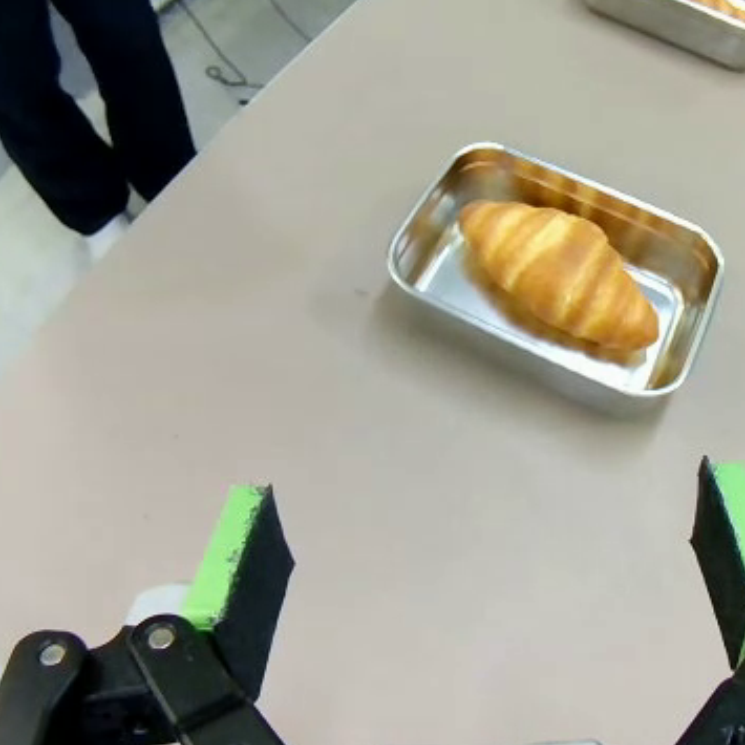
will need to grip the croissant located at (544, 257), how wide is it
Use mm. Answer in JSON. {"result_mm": 67}
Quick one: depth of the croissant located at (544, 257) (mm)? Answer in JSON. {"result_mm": 458}
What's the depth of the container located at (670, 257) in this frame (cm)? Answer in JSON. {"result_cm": 48.0}
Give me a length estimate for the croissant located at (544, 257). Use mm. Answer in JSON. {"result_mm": 142}
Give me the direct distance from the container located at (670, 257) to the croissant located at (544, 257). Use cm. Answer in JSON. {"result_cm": 8.7}
